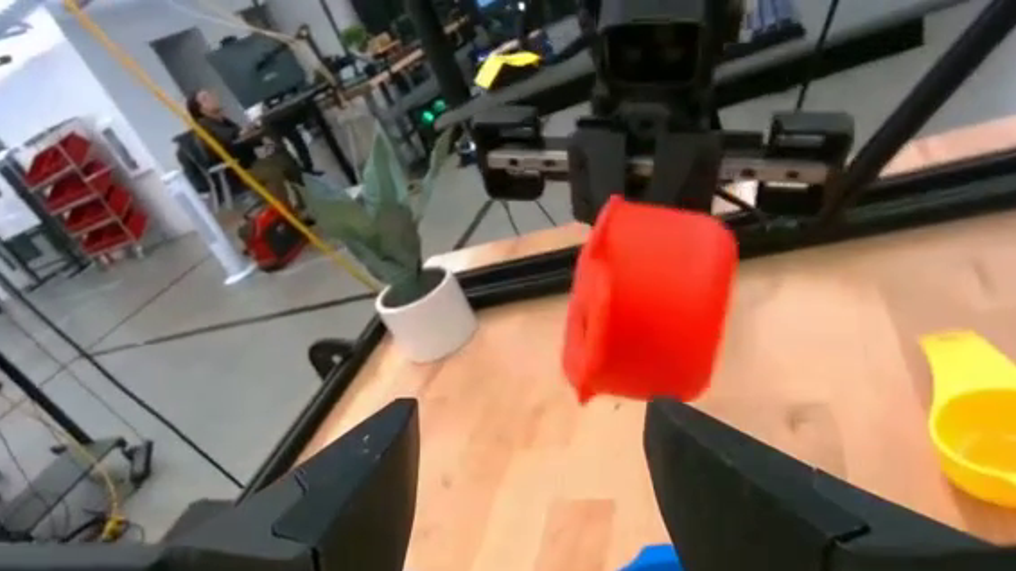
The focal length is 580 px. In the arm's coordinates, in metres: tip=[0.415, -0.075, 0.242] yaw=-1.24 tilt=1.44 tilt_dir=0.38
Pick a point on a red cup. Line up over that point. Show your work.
Red cup: at (652, 295)
Where the gripper would land: below the picture
Gap right in the picture ≈ 0.037 m
Gap up in the picture ≈ 0.089 m
Picture right, in the arm's axes = (cos(yaw), sin(yaw)) = (cos(-1.24), sin(-1.24)) = (0.325, -0.946)
Picture up, in the arm's axes = (-sin(yaw), cos(yaw)) = (0.946, 0.325)
Move = gap right · picture right + gap up · picture up = 0.037 · (0.325, -0.946) + 0.089 · (0.946, 0.325) = (0.096, -0.006) m
Target = tip + move = (0.415, -0.075) + (0.096, -0.006) = (0.511, -0.081) m
Length of the move = √(0.096² + (-0.006)²) = 0.096 m
Lined up before the move (within 0.02 m)? 0.096 ≥ 0.02, so no
